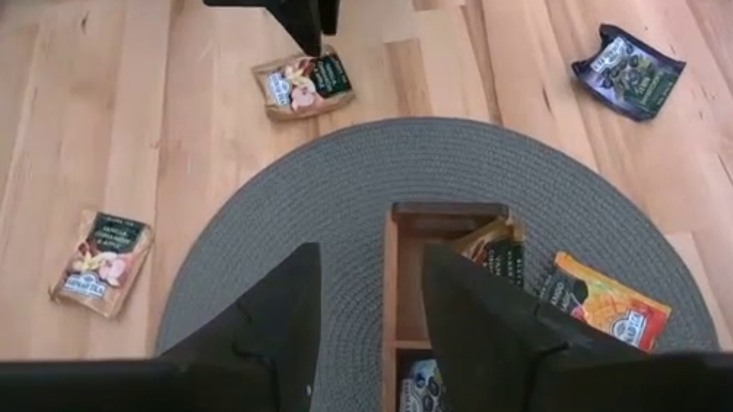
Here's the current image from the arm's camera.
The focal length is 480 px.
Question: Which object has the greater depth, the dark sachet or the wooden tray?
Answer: The dark sachet

